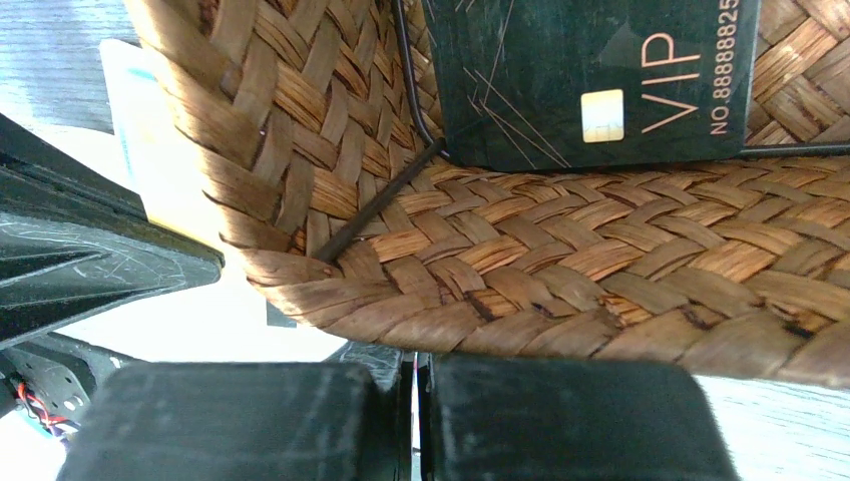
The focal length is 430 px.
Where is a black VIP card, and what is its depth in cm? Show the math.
Location: (603, 82)
Endpoints: (438, 85), (750, 85)
Apparent span = 750 - 438 = 312 px
Real span ≈ 6.6 cm
Depth = focal length × real span / apparent span = 430 × 6.6 / 312 = 9.1 cm
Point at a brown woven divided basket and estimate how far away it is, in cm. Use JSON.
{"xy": [671, 265], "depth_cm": 6.3}
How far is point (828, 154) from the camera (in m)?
0.09
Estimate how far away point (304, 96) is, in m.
0.07
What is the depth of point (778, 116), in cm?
9.5
